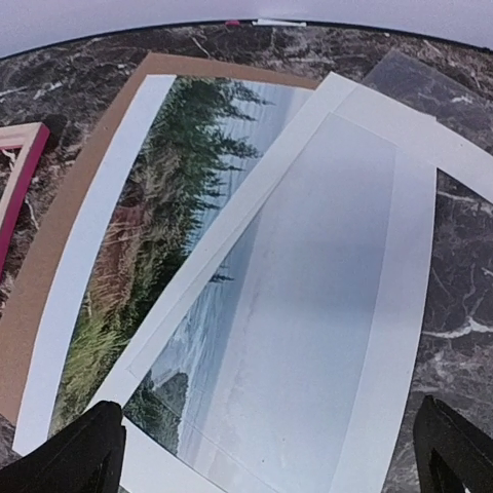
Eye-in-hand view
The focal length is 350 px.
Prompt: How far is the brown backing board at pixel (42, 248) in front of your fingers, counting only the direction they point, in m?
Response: Looks like 0.192 m.

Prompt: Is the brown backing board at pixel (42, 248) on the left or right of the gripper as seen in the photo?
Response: I'm going with left.

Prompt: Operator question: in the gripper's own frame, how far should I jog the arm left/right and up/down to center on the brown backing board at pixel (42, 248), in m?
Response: It's 0.212 m to the left and 0.035 m down in the gripper's frame.

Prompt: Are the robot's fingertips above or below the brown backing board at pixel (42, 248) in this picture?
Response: In the picture, the robot's fingertips are below the brown backing board at pixel (42, 248).

